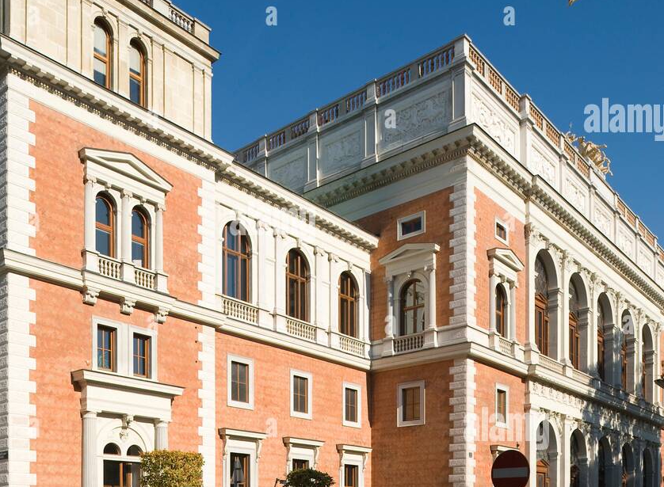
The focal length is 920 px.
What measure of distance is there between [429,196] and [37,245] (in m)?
20.5

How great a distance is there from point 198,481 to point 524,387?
22.2 meters

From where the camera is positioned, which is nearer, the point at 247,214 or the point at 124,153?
the point at 124,153

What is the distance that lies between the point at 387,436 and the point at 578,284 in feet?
59.3

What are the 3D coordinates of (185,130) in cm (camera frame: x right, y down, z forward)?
(-551, -427, 3455)

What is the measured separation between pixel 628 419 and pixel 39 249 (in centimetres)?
4384

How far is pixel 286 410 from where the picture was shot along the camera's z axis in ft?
128

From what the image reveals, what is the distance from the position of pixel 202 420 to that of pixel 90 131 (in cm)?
1110

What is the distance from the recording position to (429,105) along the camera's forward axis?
43.9 m

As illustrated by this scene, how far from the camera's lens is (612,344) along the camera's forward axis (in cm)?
5912

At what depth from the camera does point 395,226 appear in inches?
1772

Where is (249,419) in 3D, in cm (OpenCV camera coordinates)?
(-330, 707, 3684)

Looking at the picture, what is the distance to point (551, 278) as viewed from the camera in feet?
167

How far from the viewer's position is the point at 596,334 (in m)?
55.7

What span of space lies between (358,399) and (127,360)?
50.2 ft

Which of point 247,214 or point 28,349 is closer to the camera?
point 28,349

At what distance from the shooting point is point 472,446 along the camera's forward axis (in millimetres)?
39918

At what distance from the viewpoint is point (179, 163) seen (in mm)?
34603

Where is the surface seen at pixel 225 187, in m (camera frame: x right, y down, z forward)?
(-4.40, -2.32, 37.90)

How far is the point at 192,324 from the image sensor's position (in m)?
33.9

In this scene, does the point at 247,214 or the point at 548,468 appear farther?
the point at 548,468

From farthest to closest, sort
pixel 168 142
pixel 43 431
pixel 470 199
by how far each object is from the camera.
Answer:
pixel 470 199, pixel 168 142, pixel 43 431

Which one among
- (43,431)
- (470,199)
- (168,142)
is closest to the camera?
(43,431)
